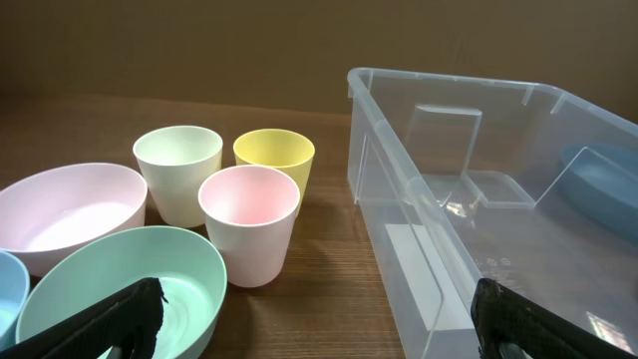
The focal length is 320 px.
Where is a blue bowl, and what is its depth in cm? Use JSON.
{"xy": [599, 182], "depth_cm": 34.0}
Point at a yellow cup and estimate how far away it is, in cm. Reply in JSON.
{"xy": [271, 148], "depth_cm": 34.1}
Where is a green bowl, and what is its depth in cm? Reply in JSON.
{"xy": [166, 253], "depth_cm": 26.2}
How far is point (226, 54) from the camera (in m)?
0.539
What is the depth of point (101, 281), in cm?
24.2
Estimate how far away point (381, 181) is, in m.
0.287
